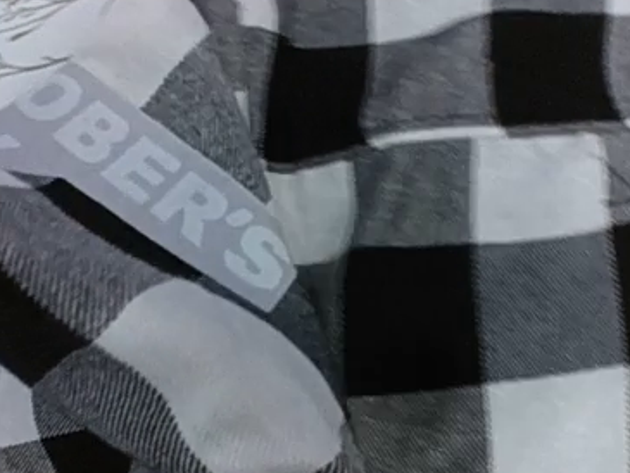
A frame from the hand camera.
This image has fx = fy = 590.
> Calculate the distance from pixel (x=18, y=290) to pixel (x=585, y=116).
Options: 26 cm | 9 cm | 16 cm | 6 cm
16 cm
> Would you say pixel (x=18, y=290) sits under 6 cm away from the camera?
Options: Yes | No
No
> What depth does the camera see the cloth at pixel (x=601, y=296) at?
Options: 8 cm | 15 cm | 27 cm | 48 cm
15 cm
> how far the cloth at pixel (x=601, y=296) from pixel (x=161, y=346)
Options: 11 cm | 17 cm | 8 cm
11 cm
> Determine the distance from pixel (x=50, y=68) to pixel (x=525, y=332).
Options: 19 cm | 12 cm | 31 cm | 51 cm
19 cm
